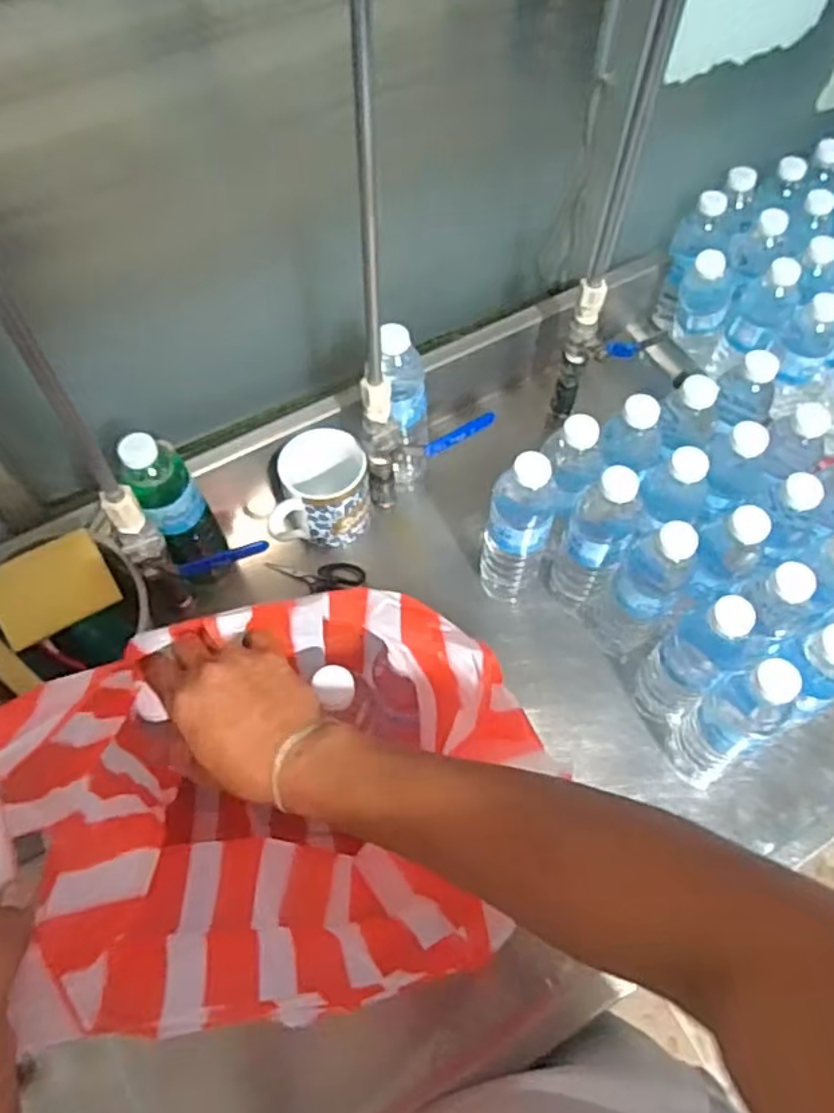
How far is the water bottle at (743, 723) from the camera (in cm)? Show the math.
Endpoints: (675, 769), (797, 667)
Real span ≈ 13.7 cm
Span in pixels = √((797 − 675)² + (769 − 667)²) = 159 px
Focal length ≈ 760 px
Distance from the camera = focal length × real span / span in pixels = 760 × 13.7 / 159 = 65.5 cm
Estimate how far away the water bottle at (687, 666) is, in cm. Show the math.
Endpoints: (636, 706), (751, 604)
Real span ≈ 13.8 cm
Span in pixels = √((751 − 636)² + (706 − 604)²) = 154 px
Distance from the camera = focal length × real span / span in pixels = 760 × 13.8 / 154 = 68.1 cm
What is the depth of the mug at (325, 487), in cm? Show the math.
Endpoints: (320, 427), (320, 546)
Real span ≈ 12.7 cm
Span in pixels = 546 − 427 = 119 px
Distance from the camera = focal length × real span / span in pixels = 760 × 12.7 / 119 = 81.1 cm
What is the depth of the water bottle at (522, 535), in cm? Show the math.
Endpoints: (535, 450), (502, 601)
Real span ≈ 14.9 cm
Span in pixels = √((535 − 502)² + (601 − 450)²) = 155 px
Distance from the camera = focal length × real span / span in pixels = 760 × 14.9 / 155 = 73.1 cm
